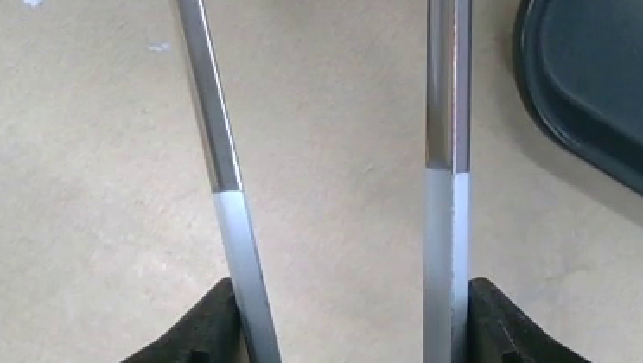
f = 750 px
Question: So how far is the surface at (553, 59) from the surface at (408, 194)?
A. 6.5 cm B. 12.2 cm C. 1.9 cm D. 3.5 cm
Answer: A.

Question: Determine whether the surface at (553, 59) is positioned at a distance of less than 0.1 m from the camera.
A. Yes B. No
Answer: B.

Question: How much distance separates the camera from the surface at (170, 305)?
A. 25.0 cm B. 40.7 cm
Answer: A.

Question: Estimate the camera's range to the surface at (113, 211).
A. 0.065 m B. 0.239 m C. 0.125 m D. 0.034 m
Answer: B.

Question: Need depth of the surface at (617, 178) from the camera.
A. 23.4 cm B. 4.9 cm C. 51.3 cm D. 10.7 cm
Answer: A.

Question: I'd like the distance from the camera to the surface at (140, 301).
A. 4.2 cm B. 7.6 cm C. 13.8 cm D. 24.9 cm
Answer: D.

